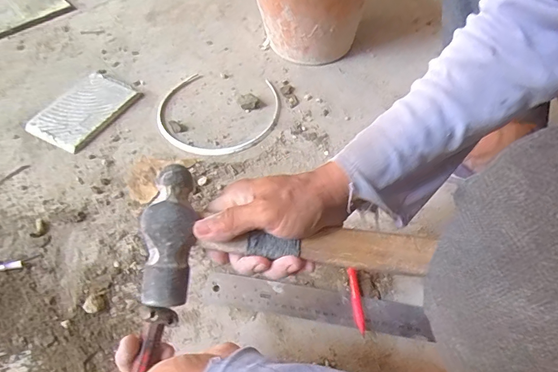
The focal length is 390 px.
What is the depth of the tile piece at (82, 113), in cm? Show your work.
Endpoints: (44, 142), (121, 81)
Actual span ≈ 15.5 cm
Span in the image = √((121 - 44)² + (142 - 81)²) = 98 px
Distance = focal length · actual span / span in the image = 390 · 15.5 / 98 = 61.7 cm
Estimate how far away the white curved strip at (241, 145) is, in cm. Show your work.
Endpoints: (156, 111), (279, 119)
Actual span ≈ 20.0 cm
Span in the image = √((279 - 156)² + (119 - 111)²) = 123 px
Distance = focal length · actual span / span in the image = 390 · 20.0 / 123 = 63.4 cm
